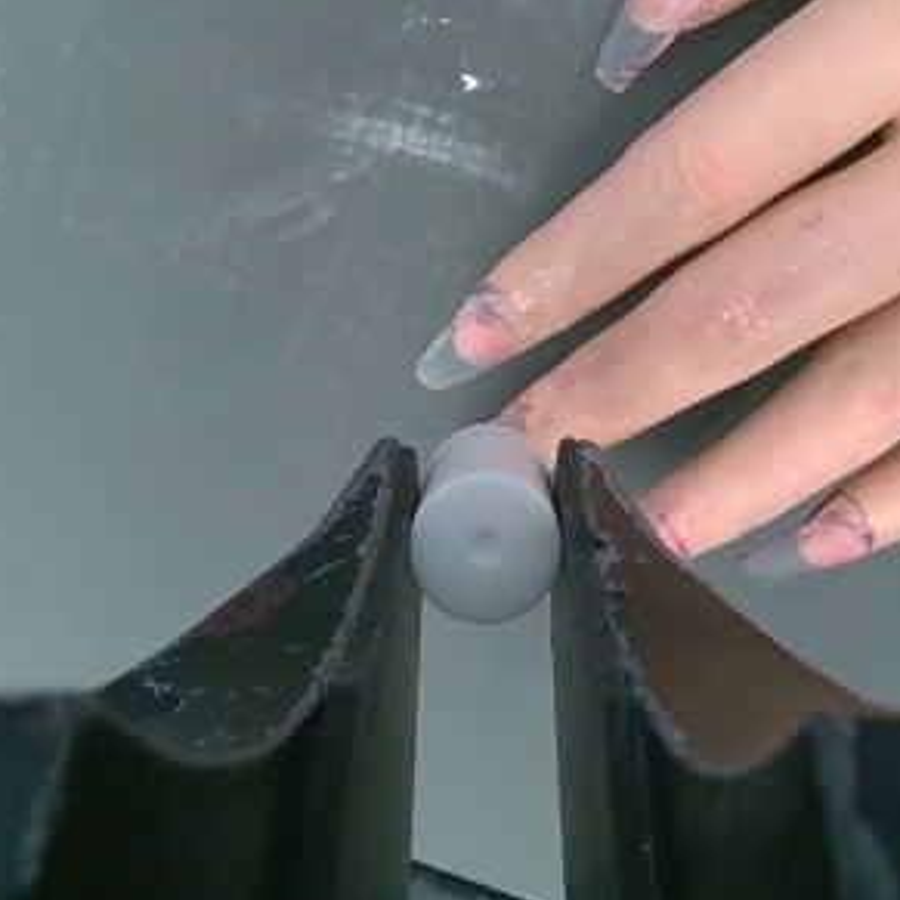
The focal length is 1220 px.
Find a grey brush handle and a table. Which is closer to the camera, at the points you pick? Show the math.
Grey brush handle: at (487, 527), depth ≈ 11.8 cm
Table: at (4, 17), depth ≈ 18.8 cm
Compare the depths: 11.8 < 18.8
Closer to the camera: grey brush handle
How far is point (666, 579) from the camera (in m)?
0.10
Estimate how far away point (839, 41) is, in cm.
14.9
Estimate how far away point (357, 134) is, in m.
0.19
